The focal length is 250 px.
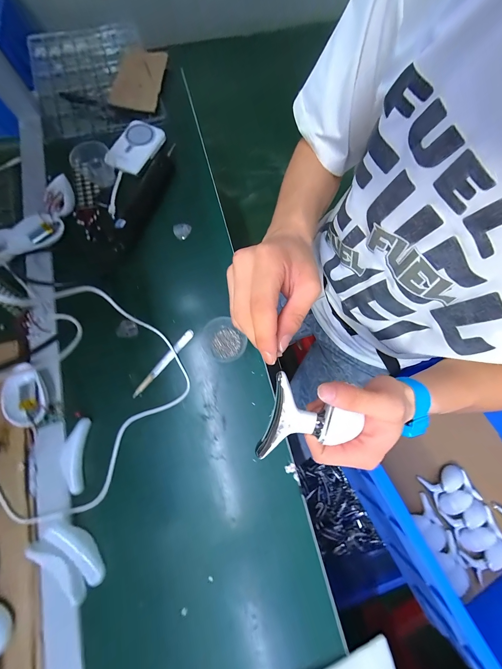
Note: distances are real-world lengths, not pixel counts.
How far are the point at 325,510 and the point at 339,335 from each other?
63.5 cm

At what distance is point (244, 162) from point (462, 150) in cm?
133.4

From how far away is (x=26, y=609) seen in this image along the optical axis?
33.9 cm

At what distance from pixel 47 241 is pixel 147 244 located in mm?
151

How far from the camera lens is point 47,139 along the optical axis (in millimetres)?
486

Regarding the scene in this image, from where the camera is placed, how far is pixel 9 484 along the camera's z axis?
0.36 m

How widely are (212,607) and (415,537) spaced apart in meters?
0.55

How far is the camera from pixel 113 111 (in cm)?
50.7

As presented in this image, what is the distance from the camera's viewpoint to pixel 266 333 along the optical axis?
19.7 centimetres

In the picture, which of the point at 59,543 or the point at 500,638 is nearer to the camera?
the point at 59,543

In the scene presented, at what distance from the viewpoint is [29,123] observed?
51.1 centimetres

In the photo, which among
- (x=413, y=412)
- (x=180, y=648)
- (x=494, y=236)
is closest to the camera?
(x=494, y=236)

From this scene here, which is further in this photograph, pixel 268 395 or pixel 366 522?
pixel 366 522

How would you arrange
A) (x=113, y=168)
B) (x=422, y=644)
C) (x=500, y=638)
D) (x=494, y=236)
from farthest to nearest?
(x=422, y=644) > (x=500, y=638) > (x=113, y=168) > (x=494, y=236)

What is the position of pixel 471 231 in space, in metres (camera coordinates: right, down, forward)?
(0.176, -0.083, 0.188)

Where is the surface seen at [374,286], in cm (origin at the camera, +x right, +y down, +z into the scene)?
(14.8, -5.8, 29.2)

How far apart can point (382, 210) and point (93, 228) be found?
0.46 metres

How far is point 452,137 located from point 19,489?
59.7 centimetres

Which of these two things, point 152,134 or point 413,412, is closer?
point 413,412

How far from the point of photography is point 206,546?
35.6 cm

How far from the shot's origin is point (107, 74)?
21.26 inches

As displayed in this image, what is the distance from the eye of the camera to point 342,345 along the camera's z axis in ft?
1.68

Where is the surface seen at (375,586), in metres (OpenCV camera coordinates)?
(0.334, 0.666, 0.699)
